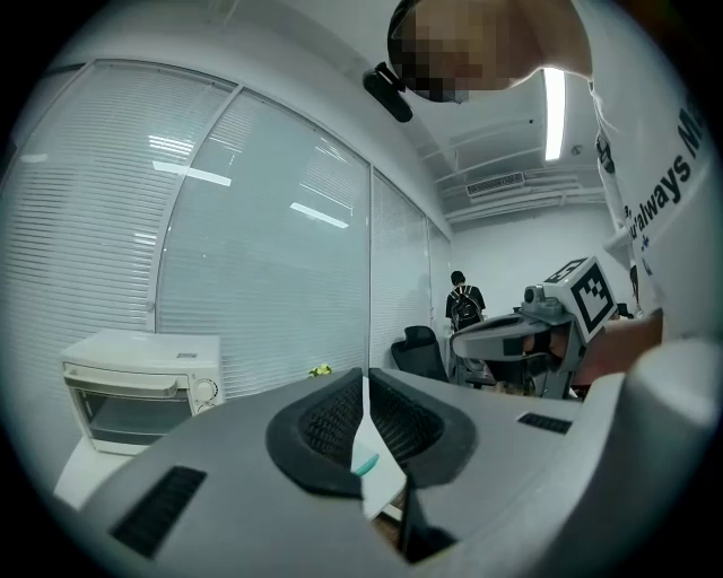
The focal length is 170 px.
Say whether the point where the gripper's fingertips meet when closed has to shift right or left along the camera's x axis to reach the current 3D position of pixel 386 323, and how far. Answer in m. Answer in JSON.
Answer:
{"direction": "right", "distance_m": 0.178}

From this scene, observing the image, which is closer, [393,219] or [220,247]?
[220,247]

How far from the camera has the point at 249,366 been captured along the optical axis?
564 millimetres

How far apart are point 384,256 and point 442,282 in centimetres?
138.2

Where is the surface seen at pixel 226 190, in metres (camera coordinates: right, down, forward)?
(-0.544, -0.389, 0.518)

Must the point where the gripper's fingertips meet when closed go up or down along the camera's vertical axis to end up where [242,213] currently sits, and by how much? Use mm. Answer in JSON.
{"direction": "up", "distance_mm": 349}

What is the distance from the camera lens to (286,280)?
713mm

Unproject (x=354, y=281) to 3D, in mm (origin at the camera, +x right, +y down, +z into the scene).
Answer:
(-49, -32, 1022)

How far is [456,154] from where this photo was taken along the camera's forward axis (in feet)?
6.09

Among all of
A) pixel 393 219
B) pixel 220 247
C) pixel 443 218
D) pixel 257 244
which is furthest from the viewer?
pixel 443 218

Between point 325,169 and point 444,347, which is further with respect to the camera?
point 444,347

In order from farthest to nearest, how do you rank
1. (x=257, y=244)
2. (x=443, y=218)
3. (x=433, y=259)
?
(x=443, y=218)
(x=433, y=259)
(x=257, y=244)

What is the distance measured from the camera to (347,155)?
1.03 metres

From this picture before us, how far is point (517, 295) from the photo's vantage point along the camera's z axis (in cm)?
216.3

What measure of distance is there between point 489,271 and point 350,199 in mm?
2706

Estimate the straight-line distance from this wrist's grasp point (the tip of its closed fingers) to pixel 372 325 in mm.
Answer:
1048

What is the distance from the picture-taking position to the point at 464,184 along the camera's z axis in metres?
2.29

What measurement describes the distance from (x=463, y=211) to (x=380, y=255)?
227.4 cm

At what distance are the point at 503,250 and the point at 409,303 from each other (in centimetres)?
228.9

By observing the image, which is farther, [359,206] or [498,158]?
[498,158]

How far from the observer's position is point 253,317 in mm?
599

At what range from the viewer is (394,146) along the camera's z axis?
1.53m

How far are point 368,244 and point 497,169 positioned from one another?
8.739ft

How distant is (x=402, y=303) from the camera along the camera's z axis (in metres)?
1.44

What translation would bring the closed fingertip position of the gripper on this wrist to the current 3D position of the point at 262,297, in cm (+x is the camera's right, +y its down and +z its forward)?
(-41.3, -1.1, 52.2)

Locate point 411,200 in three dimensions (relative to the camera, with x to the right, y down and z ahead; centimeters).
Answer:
(52.9, -93.0, 166.7)

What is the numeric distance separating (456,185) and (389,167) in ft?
5.99
